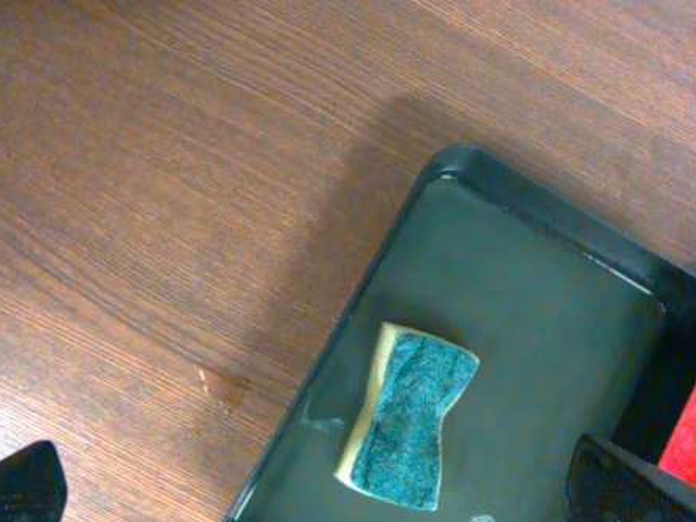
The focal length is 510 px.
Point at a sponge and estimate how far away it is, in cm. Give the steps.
Pixel: (422, 368)
Opposite edges: (383, 498), (434, 338)
Apparent span = √((434 − 383)² + (498 − 338)²) = 168 px
Real span ≈ 8.9 cm
Distance from the camera = focal length × real span / apparent span = 510 × 8.9 / 168 = 27.0 cm
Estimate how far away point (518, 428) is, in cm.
30.5
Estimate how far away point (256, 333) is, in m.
0.304
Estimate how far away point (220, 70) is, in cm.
31.8
